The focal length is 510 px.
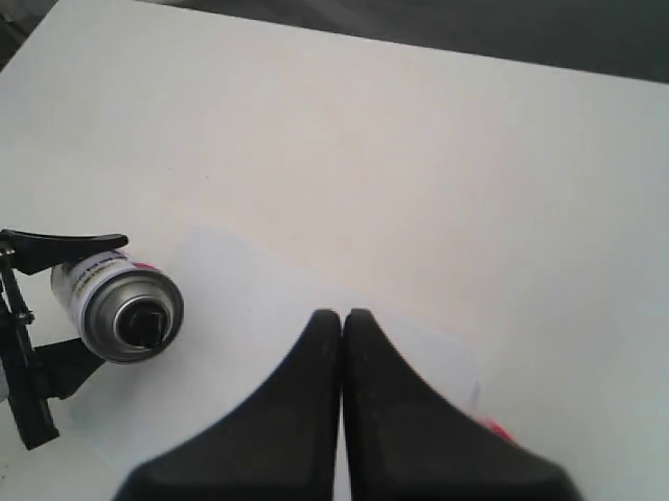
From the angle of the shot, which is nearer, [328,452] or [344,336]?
[328,452]

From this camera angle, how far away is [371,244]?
432 millimetres

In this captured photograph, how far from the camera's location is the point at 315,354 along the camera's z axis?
0.093 meters

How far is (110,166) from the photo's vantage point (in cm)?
62.7

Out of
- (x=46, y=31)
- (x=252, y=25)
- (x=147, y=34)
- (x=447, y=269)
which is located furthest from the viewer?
(x=46, y=31)

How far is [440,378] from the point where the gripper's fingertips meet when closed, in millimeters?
260

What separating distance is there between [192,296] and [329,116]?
22.2 cm

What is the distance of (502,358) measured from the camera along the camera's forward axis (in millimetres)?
350

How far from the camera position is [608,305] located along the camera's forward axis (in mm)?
339

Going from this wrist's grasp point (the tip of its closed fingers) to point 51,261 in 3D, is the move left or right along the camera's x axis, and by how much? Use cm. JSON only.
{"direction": "left", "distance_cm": 19.7}

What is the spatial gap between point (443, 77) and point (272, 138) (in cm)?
18.2

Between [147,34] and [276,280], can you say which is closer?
[276,280]

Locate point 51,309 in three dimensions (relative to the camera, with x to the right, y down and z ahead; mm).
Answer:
(-302, 86, 556)

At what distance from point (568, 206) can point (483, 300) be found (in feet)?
0.307

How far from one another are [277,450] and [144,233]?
52.7 centimetres

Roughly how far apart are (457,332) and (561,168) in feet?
0.491

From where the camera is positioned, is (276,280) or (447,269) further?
(276,280)

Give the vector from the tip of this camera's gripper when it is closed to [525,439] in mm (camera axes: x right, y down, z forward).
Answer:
(117, 98, 204)

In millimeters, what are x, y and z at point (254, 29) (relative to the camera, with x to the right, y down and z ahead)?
(-98, -245, 636)

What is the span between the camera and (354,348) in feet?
0.316

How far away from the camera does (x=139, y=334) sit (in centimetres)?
32.5

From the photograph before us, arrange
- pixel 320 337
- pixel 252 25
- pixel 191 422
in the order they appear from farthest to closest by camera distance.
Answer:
1. pixel 252 25
2. pixel 191 422
3. pixel 320 337

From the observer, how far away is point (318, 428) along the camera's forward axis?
68 mm

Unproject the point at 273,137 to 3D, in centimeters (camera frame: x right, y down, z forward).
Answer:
(-6.4, -9.6, 53.9)

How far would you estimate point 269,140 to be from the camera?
1.766ft

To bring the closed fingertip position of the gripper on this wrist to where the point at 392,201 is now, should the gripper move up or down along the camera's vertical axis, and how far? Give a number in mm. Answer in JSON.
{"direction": "up", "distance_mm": 57}
